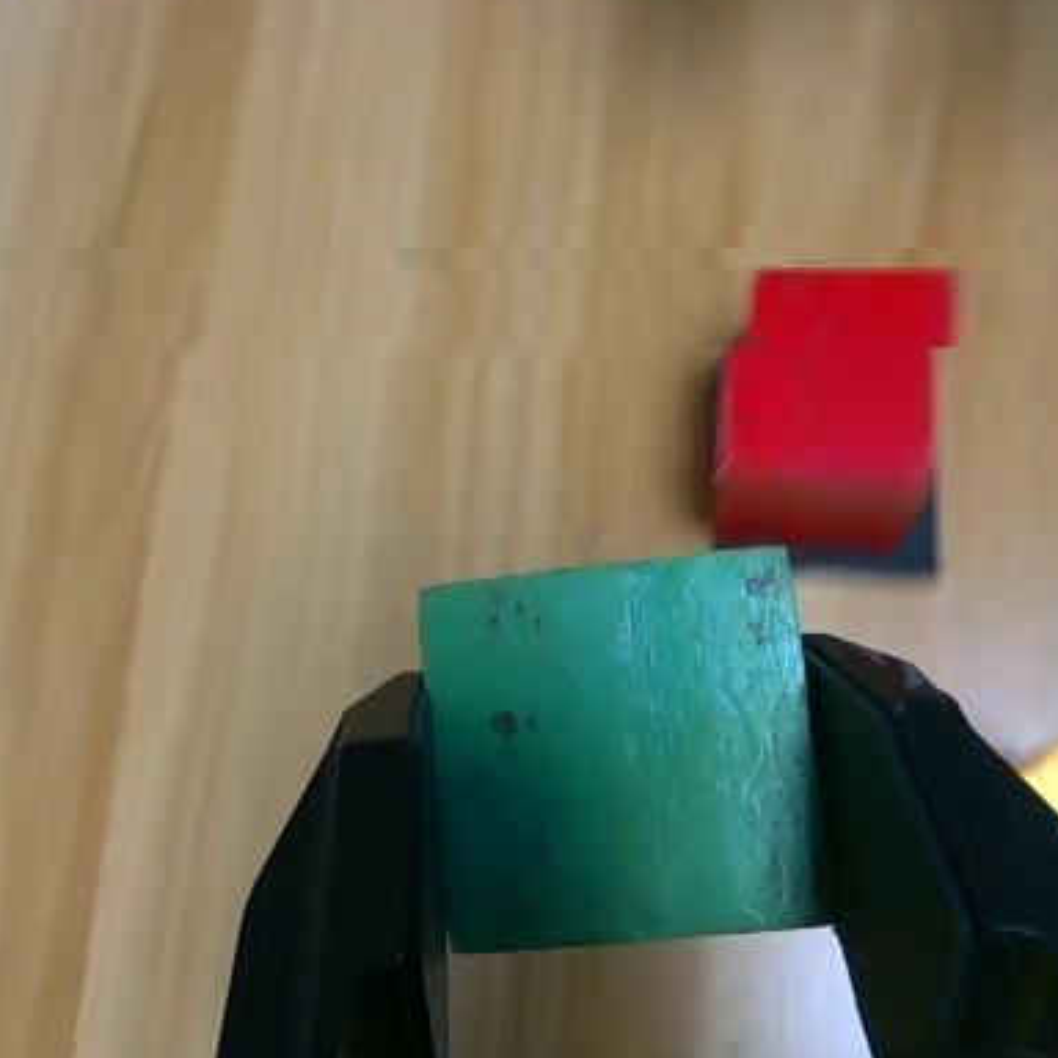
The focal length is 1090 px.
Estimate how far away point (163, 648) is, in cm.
27.3
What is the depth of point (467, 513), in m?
0.268
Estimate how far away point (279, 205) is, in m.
0.293
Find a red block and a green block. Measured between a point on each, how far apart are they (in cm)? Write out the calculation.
Red block: at (825, 389), depth ≈ 21.5 cm
Green block: at (618, 706), depth ≈ 11.8 cm
Difference across the image ≈ 7.9 cm
Depth difference = 21.5 − 11.8 = 9.7 cm
Distance = √(difference across the image² + depth difference²) = √(7.9² + 9.7²) = 12.5 cm
